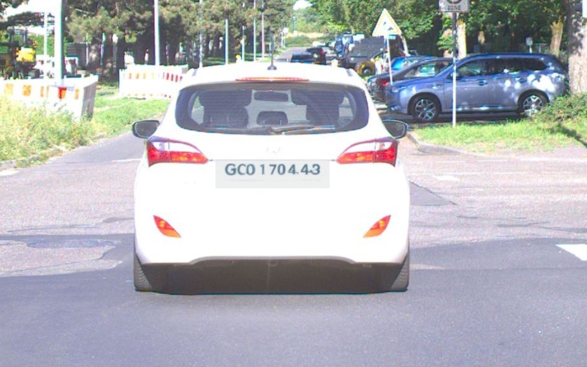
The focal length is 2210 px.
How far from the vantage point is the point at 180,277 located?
1389 cm

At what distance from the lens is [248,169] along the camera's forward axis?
1330 centimetres

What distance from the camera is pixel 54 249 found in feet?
59.0

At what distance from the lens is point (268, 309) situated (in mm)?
13775

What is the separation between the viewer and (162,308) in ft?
45.0

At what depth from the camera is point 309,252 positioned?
13.2m

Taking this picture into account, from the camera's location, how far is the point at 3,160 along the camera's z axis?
3367cm

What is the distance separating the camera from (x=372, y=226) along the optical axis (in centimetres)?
1323

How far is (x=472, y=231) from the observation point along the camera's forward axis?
19664 millimetres
